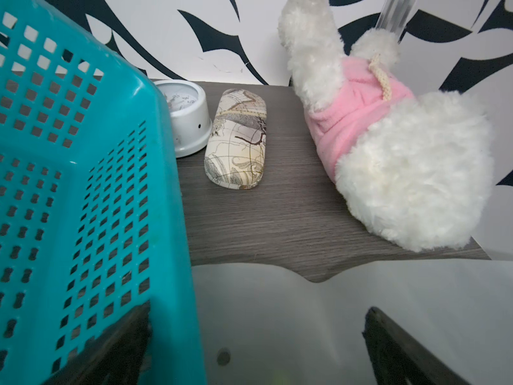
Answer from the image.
Input: What's the approach-axis offset to the teal perforated basket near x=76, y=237 from the fingertips, in mm? Roughly is fine. Tell me briefly.
Output: That'd be 72 millimetres.
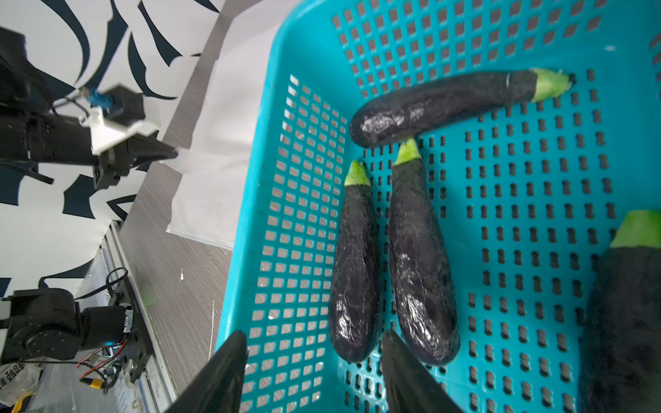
Input: What's the approach-axis offset to the teal basket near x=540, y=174 from the fingertips, in mm? Roughly is fine. Tell me briefly.
Output: That'd be 93 millimetres.
